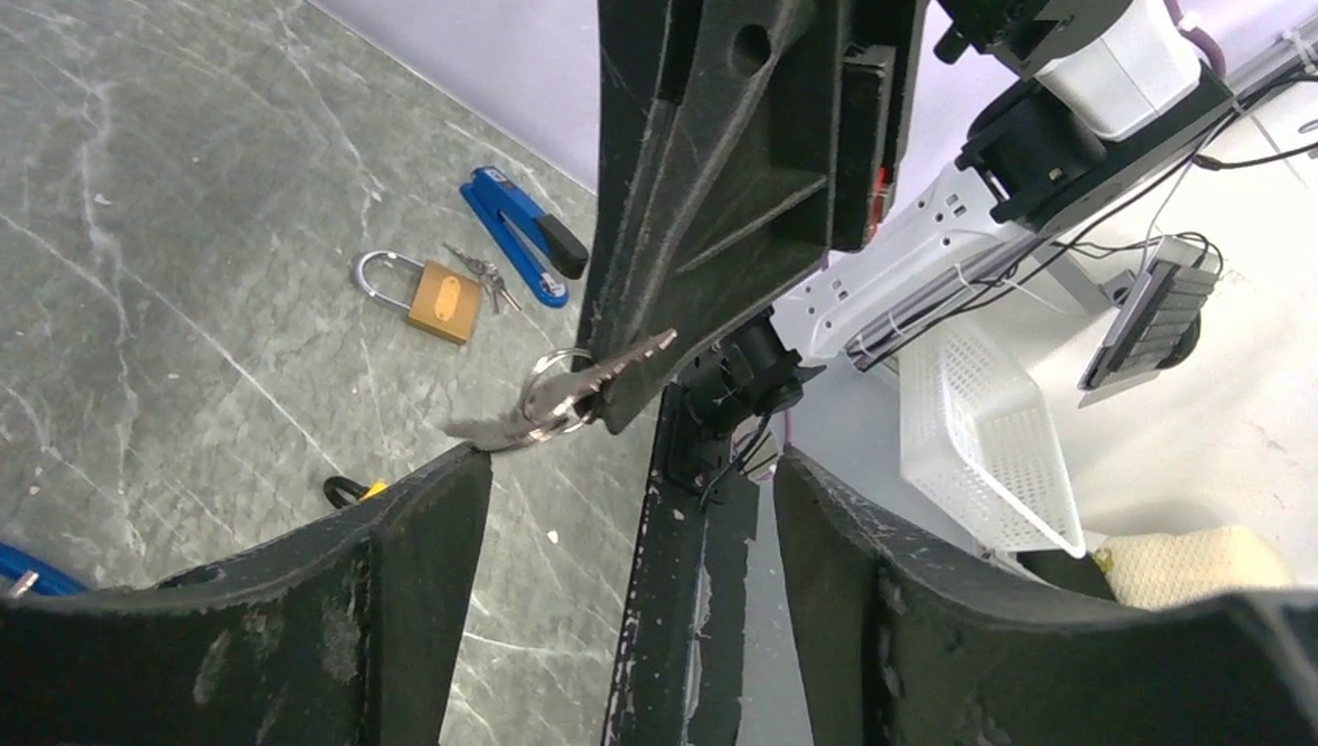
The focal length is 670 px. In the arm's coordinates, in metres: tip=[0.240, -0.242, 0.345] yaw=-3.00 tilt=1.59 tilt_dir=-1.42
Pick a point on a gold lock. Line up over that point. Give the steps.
Gold lock: pixel (442, 311)
Going straight down, the gripper lands at: (314, 738)
Offset right in the picture ≈ -0.005 m, after correcting for the viewing angle (in raw pixels, the point is right of the landing spot)
Offset up in the picture ≈ 0.311 m
Picture right, in the arm's axes = (cos(yaw), sin(yaw)) = (cos(-3.00), sin(-3.00)) = (-0.990, -0.141)
Picture up, in the arm's axes = (-sin(yaw), cos(yaw)) = (0.141, -0.990)
Move = offset right × picture right + offset up × picture up = -0.005 × (-0.990, -0.141) + 0.311 × (0.141, -0.990) = (0.049, -0.307) m
Goal = tip + move = (0.240, -0.242) + (0.049, -0.307) = (0.289, -0.549) m
Length of the move = √(0.049² + (-0.307)²) = 0.311 m
Lined up to begin with (within 0.02 m)? 0.311 ≥ 0.02, so no
